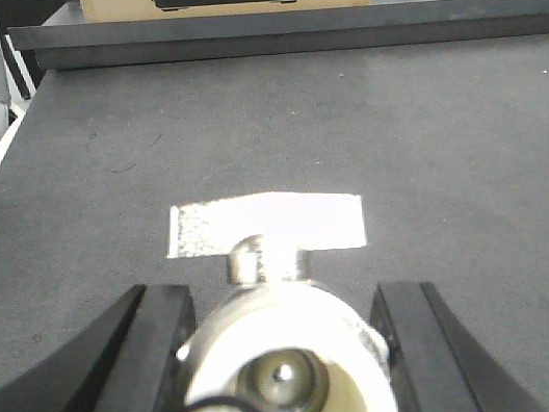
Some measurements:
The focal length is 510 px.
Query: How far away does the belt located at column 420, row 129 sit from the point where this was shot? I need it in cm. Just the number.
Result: 71.9
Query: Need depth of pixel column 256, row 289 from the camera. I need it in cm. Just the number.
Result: 10.4
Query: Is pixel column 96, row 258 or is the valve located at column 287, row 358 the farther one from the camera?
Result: pixel column 96, row 258
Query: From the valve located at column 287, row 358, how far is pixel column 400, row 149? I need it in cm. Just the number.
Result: 61.4
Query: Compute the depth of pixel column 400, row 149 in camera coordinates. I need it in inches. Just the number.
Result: 27.2
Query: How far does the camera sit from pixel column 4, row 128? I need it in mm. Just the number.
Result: 1035
